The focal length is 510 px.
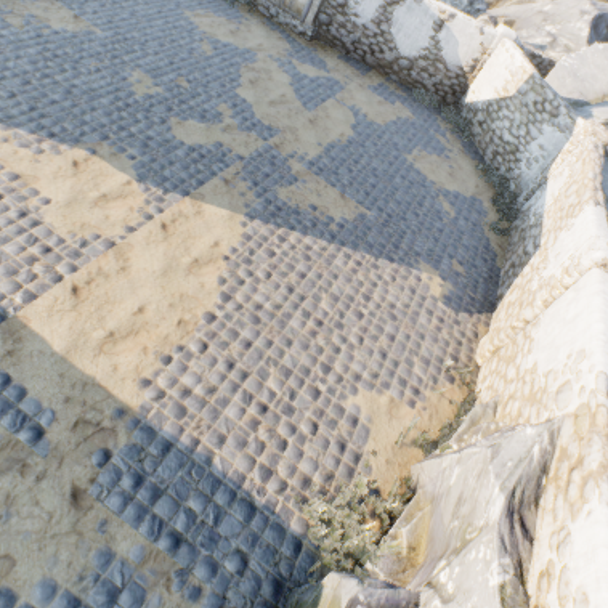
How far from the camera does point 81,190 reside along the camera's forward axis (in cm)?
875

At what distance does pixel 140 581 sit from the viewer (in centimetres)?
597

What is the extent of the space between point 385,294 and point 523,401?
3440 mm

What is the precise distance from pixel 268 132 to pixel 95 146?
4261 mm

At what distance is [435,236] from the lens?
40.2 ft

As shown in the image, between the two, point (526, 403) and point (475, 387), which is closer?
point (526, 403)

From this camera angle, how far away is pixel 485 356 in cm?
990

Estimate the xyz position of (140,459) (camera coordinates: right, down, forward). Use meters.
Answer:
(-1.96, 1.81, 6.65)

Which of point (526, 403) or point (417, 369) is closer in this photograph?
point (526, 403)

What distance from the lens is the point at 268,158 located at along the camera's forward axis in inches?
453

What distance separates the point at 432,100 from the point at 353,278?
10.8 m

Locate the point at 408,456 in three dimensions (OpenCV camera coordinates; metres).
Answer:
(1.59, 2.23, 8.20)

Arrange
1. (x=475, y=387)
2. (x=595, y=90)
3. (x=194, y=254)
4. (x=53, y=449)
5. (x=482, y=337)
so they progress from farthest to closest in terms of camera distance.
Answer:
(x=595, y=90) > (x=482, y=337) > (x=475, y=387) > (x=194, y=254) > (x=53, y=449)

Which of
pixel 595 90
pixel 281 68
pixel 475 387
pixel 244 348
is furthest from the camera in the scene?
pixel 595 90

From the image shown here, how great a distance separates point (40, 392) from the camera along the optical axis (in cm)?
663

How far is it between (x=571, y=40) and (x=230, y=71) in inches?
560

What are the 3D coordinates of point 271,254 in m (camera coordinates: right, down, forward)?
(-0.59, -0.98, 9.65)

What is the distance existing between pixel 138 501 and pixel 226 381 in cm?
192

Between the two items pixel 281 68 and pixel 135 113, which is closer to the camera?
pixel 135 113

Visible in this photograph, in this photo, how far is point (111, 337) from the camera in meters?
7.41

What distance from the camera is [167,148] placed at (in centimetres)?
1032

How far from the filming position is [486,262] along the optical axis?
1244 cm

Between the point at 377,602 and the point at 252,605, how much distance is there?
1487mm
